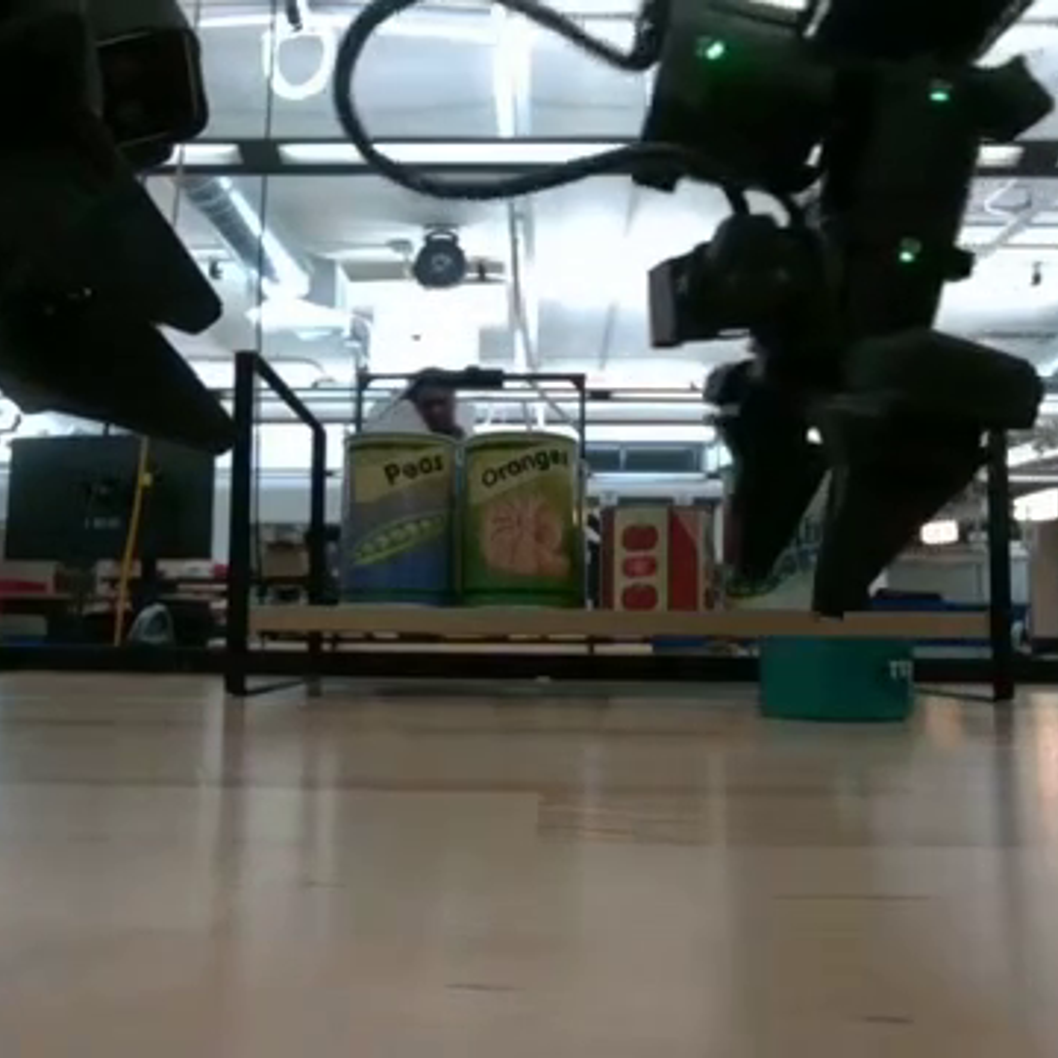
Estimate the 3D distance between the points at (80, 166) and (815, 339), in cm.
24.2
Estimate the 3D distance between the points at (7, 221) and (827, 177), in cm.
28.5
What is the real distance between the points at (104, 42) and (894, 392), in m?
0.254
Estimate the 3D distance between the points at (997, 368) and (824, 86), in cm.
13.8
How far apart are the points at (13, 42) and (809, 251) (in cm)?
25.9
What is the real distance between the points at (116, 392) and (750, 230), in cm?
21.6
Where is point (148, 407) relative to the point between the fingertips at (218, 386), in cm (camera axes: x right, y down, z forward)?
-3.3, 0.2, 3.2
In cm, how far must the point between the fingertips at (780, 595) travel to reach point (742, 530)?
4.6
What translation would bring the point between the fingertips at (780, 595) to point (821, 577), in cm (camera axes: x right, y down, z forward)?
0.2, -1.0, -4.9
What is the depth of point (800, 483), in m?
0.431
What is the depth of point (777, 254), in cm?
33.0
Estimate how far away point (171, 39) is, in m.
0.291
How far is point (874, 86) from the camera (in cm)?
35.6
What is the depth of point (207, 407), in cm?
30.7
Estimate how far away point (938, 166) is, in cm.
34.8
